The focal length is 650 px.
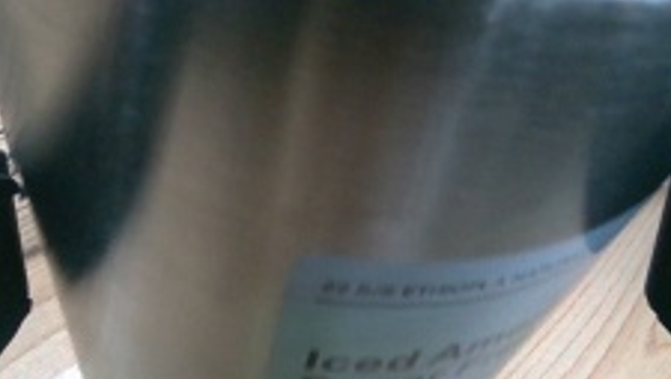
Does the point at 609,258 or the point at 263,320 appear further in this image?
the point at 609,258

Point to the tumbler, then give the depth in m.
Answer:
(290,126), 0.040 m

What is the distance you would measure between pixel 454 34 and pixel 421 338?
0.040 meters

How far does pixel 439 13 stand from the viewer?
0.034 m

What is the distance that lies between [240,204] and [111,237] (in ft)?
0.053

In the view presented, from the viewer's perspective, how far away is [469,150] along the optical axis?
4.4 centimetres

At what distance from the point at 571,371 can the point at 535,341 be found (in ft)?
0.044

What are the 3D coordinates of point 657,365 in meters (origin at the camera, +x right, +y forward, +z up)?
(0.102, 0.213, -0.056)

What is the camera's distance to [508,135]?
0.047m

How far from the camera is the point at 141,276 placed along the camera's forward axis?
57mm

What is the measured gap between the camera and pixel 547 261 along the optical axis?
6.3 cm

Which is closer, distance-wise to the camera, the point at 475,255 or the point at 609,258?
the point at 475,255

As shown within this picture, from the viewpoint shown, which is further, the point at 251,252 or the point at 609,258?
the point at 609,258

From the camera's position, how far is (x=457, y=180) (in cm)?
4.8

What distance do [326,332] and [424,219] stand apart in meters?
0.015

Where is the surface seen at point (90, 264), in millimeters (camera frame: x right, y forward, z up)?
(-24, 62, -7)

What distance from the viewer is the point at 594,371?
20.7cm

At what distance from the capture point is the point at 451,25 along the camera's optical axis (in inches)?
1.37
